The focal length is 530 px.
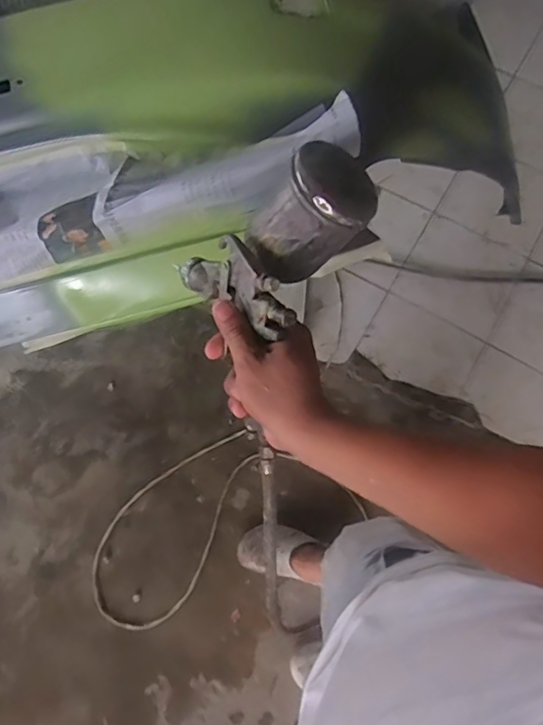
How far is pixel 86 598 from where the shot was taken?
1.298 m

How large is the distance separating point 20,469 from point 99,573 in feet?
1.152

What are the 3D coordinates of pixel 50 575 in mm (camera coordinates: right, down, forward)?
(-549, 528, 1320)

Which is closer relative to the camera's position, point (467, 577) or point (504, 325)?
point (467, 577)

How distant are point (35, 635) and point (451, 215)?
5.337 feet

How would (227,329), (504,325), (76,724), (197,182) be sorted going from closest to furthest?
(227,329)
(197,182)
(76,724)
(504,325)

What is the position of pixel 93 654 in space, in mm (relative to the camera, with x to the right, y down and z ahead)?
(-420, 690, 1254)

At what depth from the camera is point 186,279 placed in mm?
485

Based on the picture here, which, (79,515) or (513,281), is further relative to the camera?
(513,281)

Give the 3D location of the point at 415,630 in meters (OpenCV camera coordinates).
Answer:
(0.114, 0.212, 0.421)

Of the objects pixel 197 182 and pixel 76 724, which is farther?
pixel 76 724

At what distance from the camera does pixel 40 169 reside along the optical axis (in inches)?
25.01

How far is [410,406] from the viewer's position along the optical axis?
1.473 m

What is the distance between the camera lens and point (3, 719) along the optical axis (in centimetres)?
122.9

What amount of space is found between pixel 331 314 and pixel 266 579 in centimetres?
73.3

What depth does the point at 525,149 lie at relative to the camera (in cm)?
175.6

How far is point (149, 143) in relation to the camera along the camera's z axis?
632mm

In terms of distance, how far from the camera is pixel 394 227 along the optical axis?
171.8 centimetres

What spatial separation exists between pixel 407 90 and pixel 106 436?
42.68 inches

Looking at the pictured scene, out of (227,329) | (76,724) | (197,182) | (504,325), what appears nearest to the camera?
(227,329)

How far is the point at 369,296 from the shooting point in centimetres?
159.4

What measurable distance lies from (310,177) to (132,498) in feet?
3.843

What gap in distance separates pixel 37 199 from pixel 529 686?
670 mm
